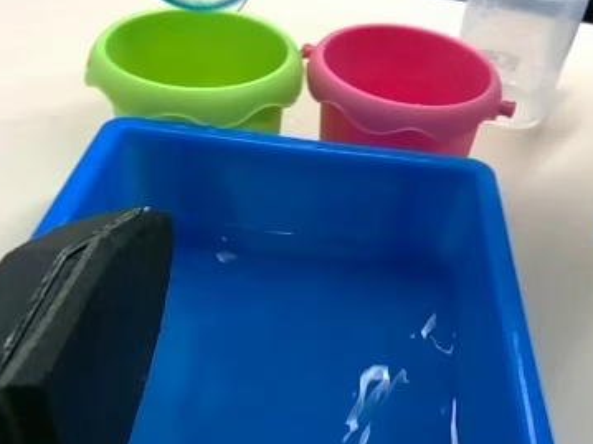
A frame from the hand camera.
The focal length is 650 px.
Query: Which of the spot at pixel 526,10 and the spot at pixel 488,103 is the camera farther from? Use a full sentence.
Result: Comparing the spot at pixel 488,103 and the spot at pixel 526,10, the more distant object is the spot at pixel 526,10.
Query: What's the camera depth reading for the spot at pixel 390,236? No need to be exact. Use a full sentence.
Result: In camera coordinates, the spot at pixel 390,236 has a depth of 0.33m.
Query: More than 0.2m between the camera and the spot at pixel 473,217? (yes/no)
Result: yes
Query: Seen from the camera, which is farther off, the spot at pixel 387,122 or the spot at pixel 555,2? Use a full sentence.
Result: Comparing how far the spot at pixel 387,122 and the spot at pixel 555,2 are from the camera, the farther is the spot at pixel 555,2.
Query: How far does the spot at pixel 166,113 lie from the point of view of this shot? No need to be exact. Use a full sentence.
Result: The depth of the spot at pixel 166,113 is 0.33m.
Query: Based on this photo, what's the distance between the spot at pixel 488,103 and the spot at pixel 166,113? No need to be exact. Use a full sentence.
Result: Measured in 3D, the distance from the spot at pixel 488,103 to the spot at pixel 166,113 is 0.17m.
